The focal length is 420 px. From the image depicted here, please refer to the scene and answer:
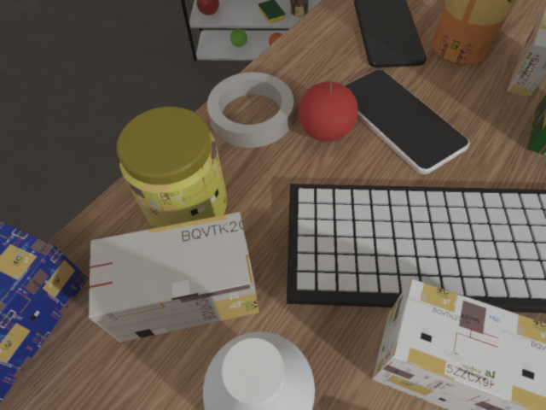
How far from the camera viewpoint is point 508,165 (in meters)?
0.473

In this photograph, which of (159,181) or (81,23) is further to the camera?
(81,23)

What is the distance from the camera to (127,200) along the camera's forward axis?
0.460 m

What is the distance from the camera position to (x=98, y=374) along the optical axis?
1.192 ft

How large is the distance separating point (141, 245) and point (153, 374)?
4.47 inches

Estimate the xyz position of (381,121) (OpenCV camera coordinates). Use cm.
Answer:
(13.0, -10.0, 50.2)

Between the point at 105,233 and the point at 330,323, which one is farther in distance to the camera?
the point at 105,233

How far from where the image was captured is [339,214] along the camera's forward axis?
1.390 feet

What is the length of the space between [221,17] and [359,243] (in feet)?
4.553

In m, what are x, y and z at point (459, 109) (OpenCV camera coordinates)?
(0.231, -0.118, 0.521)

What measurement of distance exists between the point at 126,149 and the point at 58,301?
153 millimetres

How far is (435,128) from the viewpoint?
494 mm

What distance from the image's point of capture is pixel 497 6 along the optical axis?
48.8 cm

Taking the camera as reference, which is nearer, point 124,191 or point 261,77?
point 124,191

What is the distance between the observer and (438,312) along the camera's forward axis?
0.300 meters

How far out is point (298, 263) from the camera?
15.59 inches

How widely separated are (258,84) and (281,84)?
0.032 m
